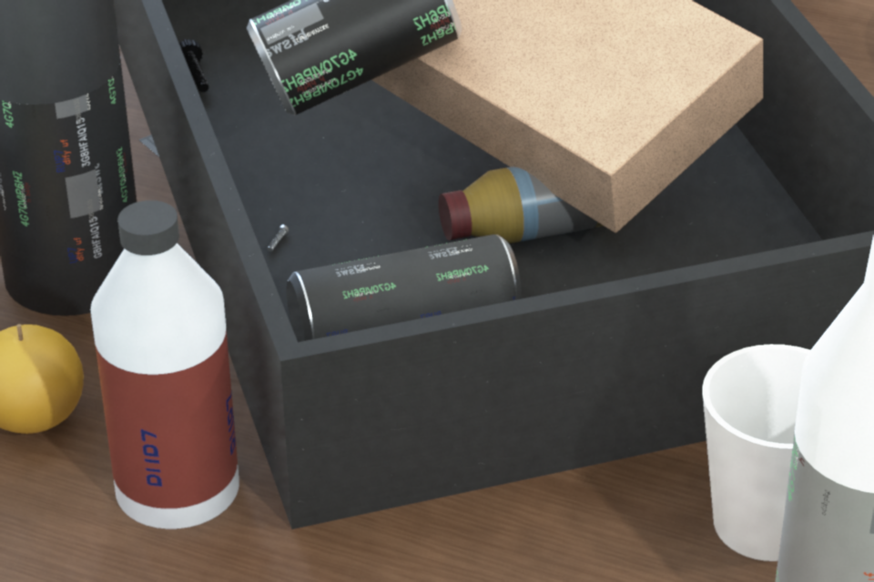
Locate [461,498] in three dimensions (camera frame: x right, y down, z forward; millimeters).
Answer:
(13, 116, 1191)

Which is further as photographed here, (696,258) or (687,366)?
(696,258)

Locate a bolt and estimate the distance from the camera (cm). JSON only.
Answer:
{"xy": [193, 63], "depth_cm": 152.3}

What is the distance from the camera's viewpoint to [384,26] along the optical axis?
4.314ft

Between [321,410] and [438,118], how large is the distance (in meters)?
0.325

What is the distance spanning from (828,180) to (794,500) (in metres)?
0.381

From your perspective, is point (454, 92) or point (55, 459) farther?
point (454, 92)

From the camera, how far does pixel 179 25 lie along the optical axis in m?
1.590

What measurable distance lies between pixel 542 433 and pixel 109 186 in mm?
306

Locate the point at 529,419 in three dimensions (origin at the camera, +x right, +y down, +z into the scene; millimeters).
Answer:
(51, 71, 1176)

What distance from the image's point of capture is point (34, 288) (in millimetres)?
1313

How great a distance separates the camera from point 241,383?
1261 mm

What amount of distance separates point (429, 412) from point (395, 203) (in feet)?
0.942

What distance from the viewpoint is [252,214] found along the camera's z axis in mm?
1400

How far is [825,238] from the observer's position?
1.369 m

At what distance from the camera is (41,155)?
124.8 cm

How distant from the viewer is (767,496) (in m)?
1.113

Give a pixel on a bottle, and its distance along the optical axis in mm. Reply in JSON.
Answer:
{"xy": [165, 376], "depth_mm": 1107}

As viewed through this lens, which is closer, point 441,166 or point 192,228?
point 192,228
